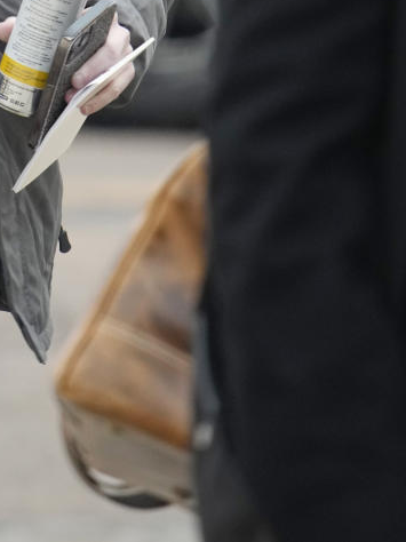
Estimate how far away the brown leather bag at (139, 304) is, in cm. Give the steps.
Edges: (191, 150), (170, 507)
True size: about 31.6 cm
Apparent size = sqrt((191 - 170)^2 + (507 - 150)^2) = 358 px
Focal length: about 10390 px
Depth = focal length * true size / apparent size = 10390 * 31.6 / 358 = 917.1 cm
